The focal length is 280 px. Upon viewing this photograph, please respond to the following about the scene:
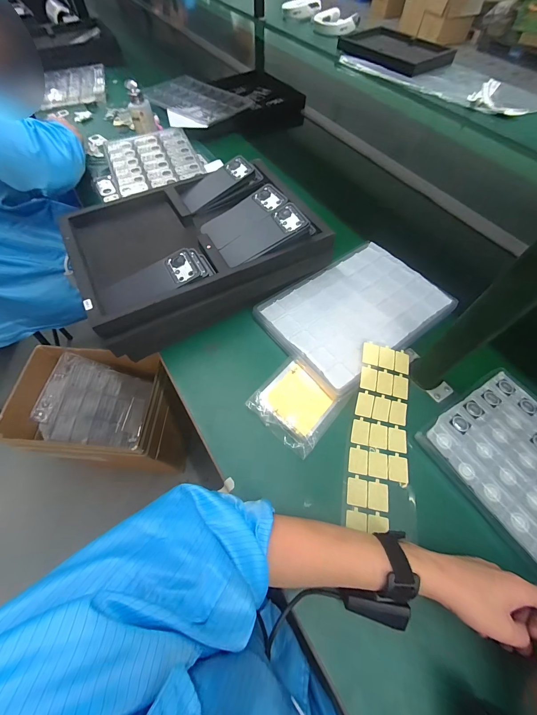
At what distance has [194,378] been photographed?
0.487 meters

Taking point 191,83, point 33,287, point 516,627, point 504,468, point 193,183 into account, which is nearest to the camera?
point 516,627

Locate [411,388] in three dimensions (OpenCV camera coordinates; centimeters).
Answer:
(23.7, 5.2, 47.1)

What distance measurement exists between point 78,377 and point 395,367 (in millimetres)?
856

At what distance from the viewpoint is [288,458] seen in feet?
1.373

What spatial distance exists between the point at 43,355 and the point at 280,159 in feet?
3.659

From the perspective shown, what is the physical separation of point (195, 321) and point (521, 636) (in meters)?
0.557

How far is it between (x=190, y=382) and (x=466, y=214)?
87.1cm

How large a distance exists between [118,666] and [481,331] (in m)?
0.428

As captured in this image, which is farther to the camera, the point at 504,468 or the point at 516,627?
the point at 504,468

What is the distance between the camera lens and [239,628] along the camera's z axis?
7.90 inches

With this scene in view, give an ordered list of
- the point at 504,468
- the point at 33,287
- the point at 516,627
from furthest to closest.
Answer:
the point at 33,287
the point at 504,468
the point at 516,627

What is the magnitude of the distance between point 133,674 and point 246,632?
8.3 centimetres

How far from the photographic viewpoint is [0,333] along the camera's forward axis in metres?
0.940

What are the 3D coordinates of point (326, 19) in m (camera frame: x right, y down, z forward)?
(0.301, -1.753, 1.474)

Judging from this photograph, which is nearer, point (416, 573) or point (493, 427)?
point (416, 573)

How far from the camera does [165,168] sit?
754 millimetres

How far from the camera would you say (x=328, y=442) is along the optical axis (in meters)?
0.423

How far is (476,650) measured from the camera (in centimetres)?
31.4

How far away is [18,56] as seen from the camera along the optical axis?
2.115 feet

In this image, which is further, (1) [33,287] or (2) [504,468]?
(1) [33,287]

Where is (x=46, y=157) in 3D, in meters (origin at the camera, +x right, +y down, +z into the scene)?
(-0.441, -0.397, 0.565)

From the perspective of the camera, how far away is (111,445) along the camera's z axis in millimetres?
842
